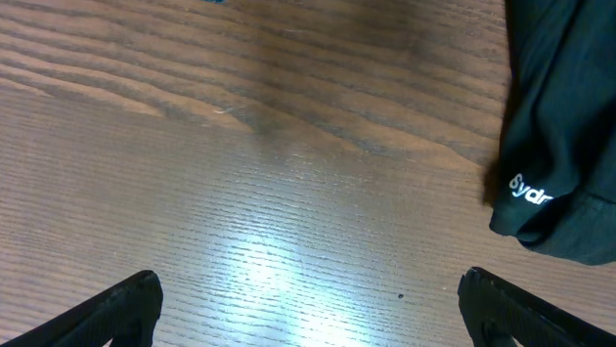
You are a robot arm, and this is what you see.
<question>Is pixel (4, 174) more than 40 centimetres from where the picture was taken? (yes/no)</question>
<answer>no</answer>
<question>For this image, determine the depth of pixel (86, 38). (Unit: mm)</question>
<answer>~207 millimetres</answer>
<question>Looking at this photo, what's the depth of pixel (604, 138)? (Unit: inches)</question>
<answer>~7.0 inches</answer>
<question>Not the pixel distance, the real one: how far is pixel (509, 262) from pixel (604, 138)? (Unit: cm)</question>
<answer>~9.6 centimetres</answer>
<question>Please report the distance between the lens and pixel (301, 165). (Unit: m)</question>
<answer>~0.213 metres</answer>
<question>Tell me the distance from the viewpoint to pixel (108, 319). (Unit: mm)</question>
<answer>~71 millimetres</answer>
